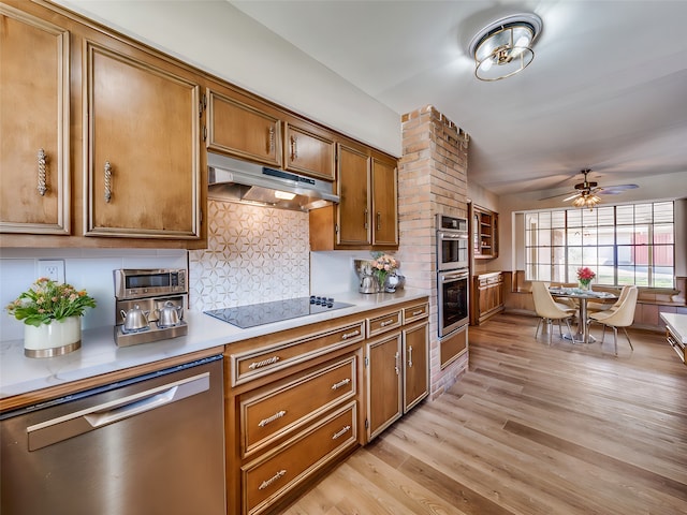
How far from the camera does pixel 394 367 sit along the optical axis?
218 cm

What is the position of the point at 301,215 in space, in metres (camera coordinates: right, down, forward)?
(-0.36, -0.36, 2.35)

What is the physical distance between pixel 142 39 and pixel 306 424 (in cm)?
206

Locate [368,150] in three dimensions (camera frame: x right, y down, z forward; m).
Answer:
(0.22, -0.94, 2.45)

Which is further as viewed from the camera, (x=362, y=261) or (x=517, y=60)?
(x=362, y=261)

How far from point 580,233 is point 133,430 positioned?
7497 millimetres

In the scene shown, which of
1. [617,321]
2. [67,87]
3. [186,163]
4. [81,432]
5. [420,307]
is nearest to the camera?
[81,432]

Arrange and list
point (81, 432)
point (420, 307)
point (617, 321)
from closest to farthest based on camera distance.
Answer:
point (81, 432)
point (420, 307)
point (617, 321)

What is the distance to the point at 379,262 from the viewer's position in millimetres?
2537

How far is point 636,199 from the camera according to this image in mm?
5008

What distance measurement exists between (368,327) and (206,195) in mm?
1310

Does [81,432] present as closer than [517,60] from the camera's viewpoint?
Yes

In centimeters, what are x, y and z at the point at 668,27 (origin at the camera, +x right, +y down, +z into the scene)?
(194, -137, 167)

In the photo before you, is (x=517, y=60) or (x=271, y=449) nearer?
(x=271, y=449)

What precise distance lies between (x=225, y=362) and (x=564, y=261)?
7.07 m

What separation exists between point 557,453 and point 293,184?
254 cm

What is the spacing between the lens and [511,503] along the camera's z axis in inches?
60.0

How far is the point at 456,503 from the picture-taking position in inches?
60.0

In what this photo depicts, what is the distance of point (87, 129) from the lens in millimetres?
1134

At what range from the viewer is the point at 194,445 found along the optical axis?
1163 mm

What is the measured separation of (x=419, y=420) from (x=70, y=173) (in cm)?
267

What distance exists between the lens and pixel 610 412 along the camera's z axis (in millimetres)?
2379

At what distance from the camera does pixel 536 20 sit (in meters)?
1.58
